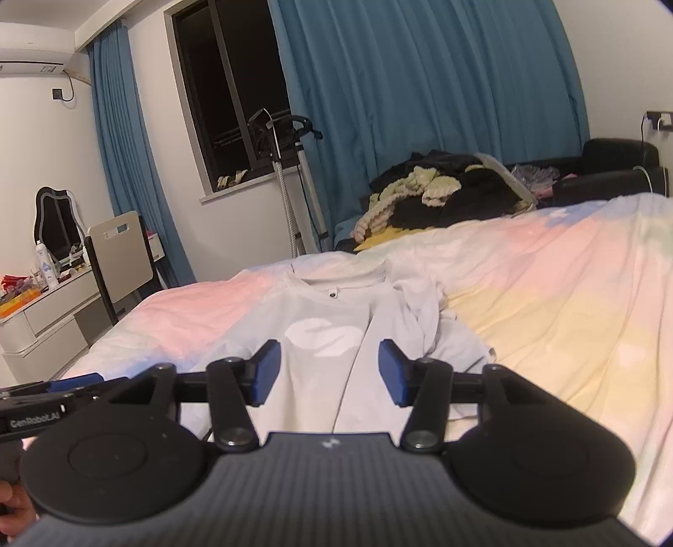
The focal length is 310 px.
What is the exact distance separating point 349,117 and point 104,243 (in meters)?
1.303

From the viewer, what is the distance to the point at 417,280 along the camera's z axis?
0.453 m

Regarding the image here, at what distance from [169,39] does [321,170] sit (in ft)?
4.682

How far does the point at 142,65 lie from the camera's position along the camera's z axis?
148.3cm

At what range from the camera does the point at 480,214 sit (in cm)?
104.1

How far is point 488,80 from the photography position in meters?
1.253

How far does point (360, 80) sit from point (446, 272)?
132.0 cm

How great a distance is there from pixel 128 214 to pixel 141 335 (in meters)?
0.909

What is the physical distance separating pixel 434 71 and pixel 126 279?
1786mm

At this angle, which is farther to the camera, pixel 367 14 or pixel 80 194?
pixel 80 194

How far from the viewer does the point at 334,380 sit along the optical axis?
301 mm

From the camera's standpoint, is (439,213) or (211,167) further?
(211,167)

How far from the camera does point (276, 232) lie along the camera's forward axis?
1791 millimetres

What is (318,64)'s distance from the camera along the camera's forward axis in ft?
4.410

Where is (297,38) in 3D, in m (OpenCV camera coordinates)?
(-0.168, -1.217, 1.302)

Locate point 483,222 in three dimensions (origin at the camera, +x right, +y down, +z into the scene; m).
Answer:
(0.340, -0.109, 0.626)

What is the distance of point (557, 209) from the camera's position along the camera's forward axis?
1.840 feet

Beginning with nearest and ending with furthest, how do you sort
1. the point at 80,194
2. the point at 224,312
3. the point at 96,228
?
1. the point at 224,312
2. the point at 96,228
3. the point at 80,194

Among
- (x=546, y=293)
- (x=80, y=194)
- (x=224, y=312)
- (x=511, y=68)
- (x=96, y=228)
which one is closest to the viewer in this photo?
(x=546, y=293)

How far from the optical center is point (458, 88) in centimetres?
130.6

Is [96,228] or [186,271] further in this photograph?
[186,271]

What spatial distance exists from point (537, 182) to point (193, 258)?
80.97 inches

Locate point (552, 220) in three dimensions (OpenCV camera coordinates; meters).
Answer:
(0.461, -0.106, 0.524)
